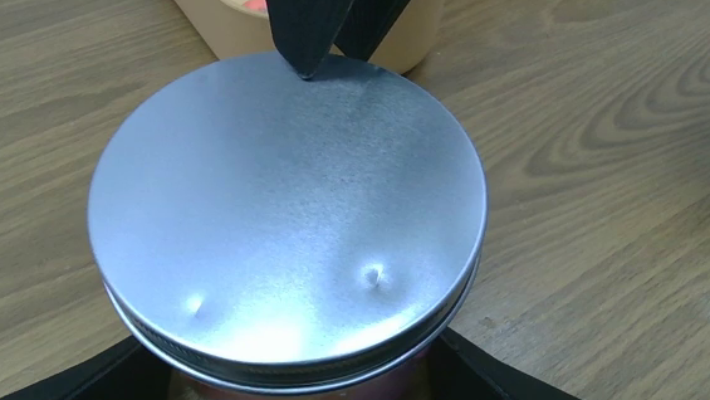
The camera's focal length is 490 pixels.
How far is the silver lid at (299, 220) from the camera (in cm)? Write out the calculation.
Physical size: about 7.6 cm
Opposite edges: (88, 209), (482, 231)
Size in the image = sqrt((482 - 88)^2 + (231 - 209)^2) = 395 px
Depth = focal length * physical size / size in the image = 490 * 7.6 / 395 = 9.4 cm
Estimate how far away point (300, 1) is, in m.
0.102
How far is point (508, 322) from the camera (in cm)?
15.8
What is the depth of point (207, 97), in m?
0.111
